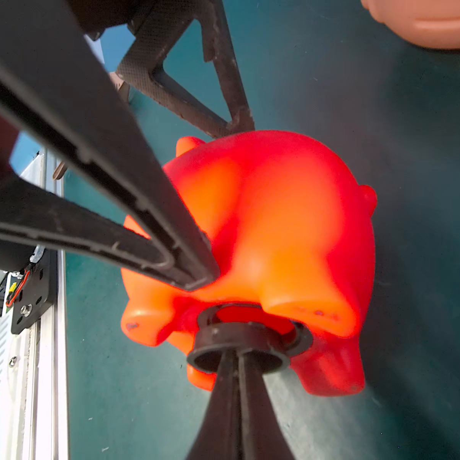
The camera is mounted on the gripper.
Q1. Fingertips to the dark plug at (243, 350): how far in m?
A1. 0.012 m.

